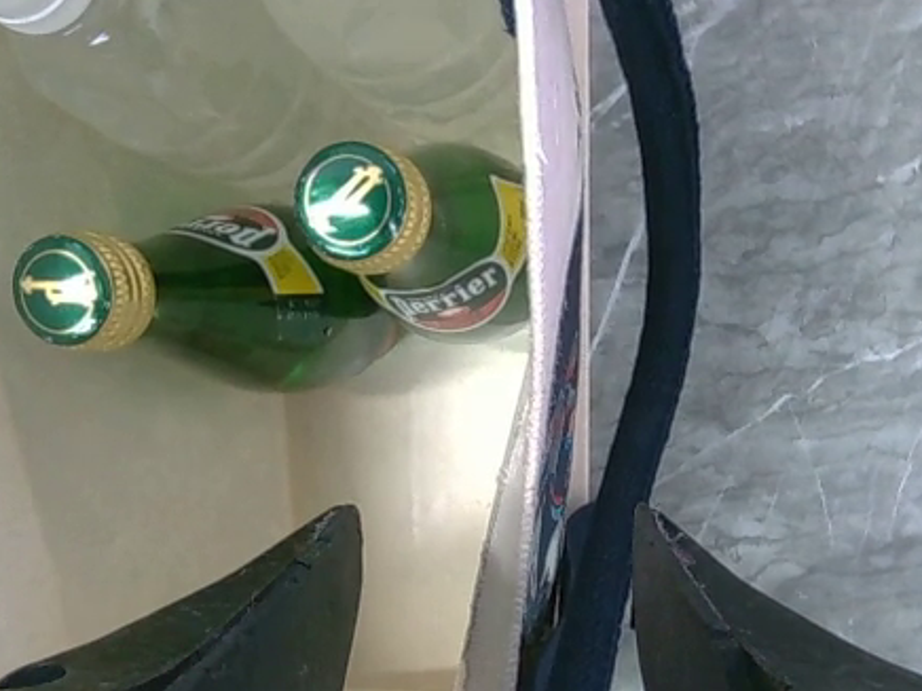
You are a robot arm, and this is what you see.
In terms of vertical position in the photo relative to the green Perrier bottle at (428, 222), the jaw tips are further down.
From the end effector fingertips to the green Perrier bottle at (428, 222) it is 74 mm.
